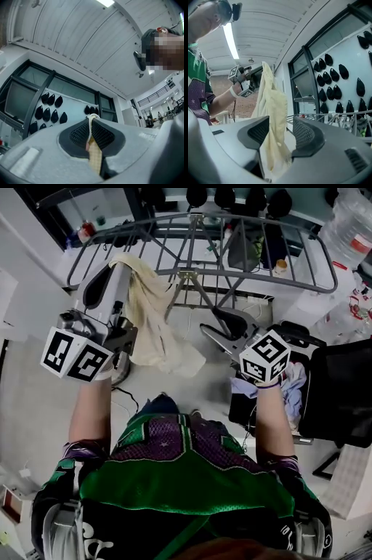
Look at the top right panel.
Seen from the camera, point (311, 61) lies at a depth of 4 feet.
The depth of point (282, 80) is 6 feet.
From the viewpoint of this photo, point (248, 102) is 8 feet away.
